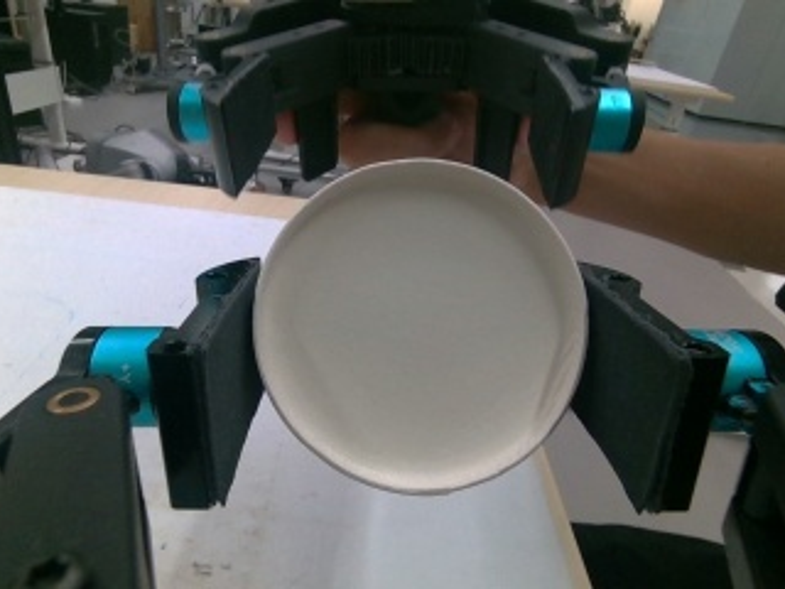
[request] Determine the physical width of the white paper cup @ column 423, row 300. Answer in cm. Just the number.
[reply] 5.1
